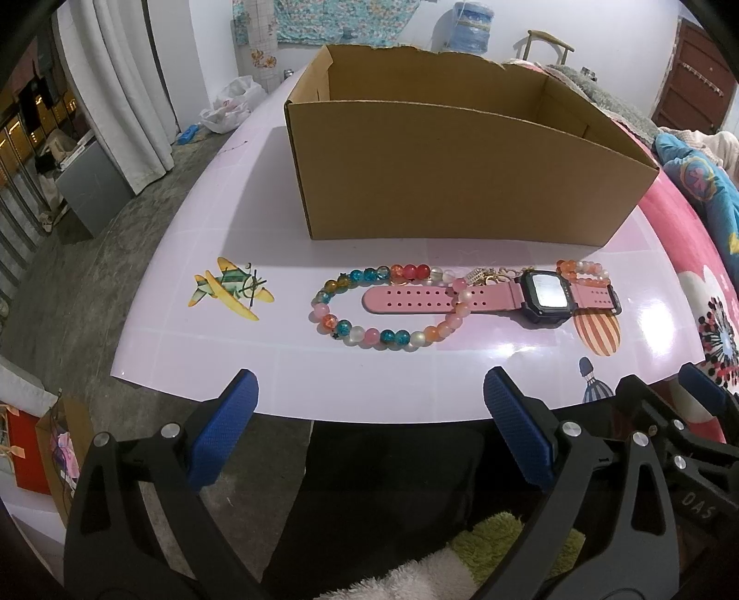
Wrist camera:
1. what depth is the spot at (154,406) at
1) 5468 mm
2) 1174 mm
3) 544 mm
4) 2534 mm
3
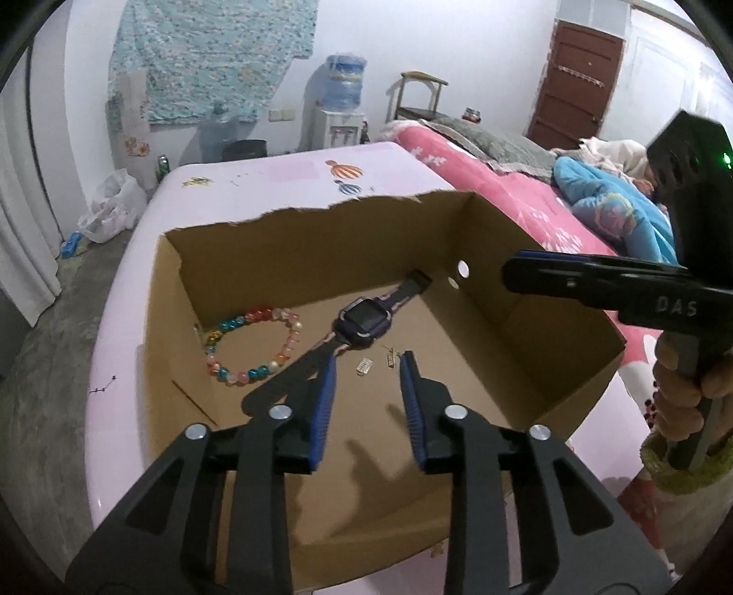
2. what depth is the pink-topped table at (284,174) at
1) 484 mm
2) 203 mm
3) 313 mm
1
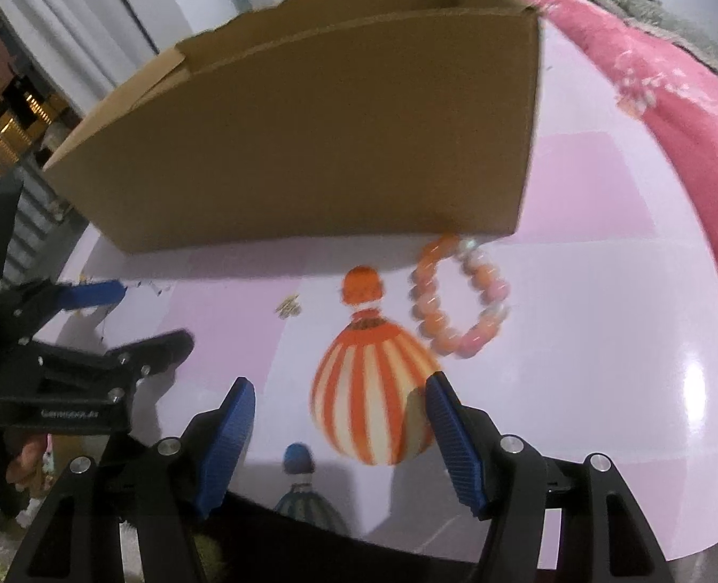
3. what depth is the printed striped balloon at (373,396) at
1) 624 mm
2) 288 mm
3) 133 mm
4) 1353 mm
3
